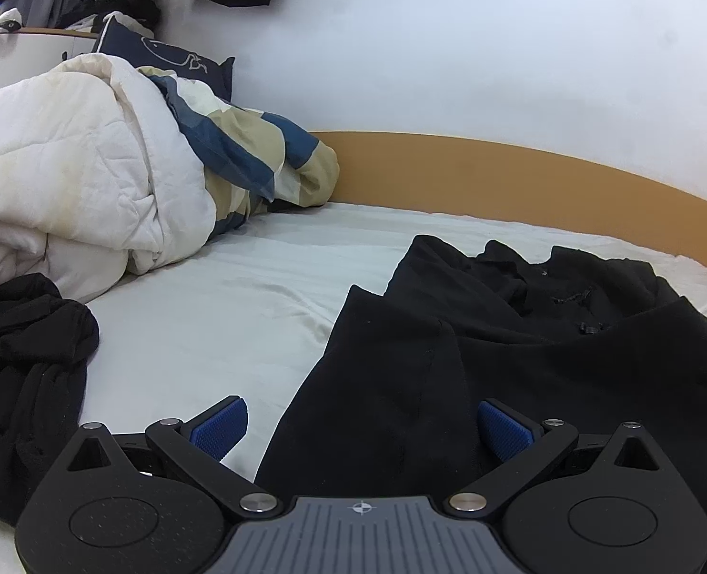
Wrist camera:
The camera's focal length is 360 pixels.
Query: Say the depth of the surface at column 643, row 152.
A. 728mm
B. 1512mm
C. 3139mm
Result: A. 728mm
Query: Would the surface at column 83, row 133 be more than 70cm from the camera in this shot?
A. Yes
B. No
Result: B. No
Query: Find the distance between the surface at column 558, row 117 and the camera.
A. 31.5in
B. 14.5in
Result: A. 31.5in
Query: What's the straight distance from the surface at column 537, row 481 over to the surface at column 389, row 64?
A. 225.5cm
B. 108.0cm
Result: B. 108.0cm
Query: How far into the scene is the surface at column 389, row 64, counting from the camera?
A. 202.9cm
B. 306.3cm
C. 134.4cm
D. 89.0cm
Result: D. 89.0cm
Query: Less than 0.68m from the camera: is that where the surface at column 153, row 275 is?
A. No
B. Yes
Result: B. Yes
